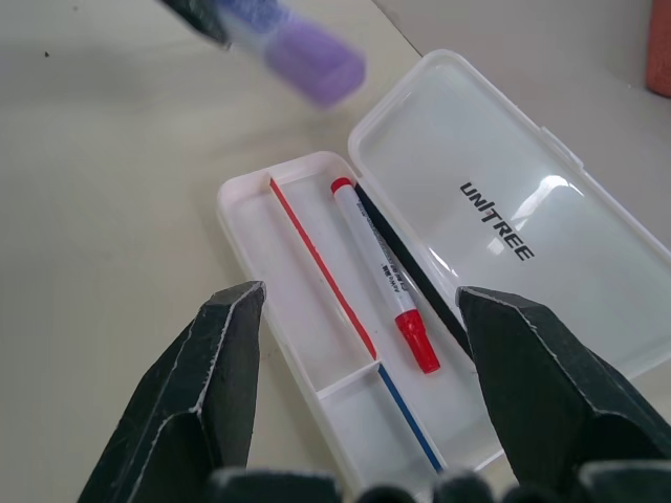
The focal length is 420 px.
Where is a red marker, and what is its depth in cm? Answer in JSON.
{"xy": [373, 250], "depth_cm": 23.5}
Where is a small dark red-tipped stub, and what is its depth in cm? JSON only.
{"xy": [341, 182], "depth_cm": 25.8}
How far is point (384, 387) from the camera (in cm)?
20.5
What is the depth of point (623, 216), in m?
0.18
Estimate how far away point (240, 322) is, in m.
0.08
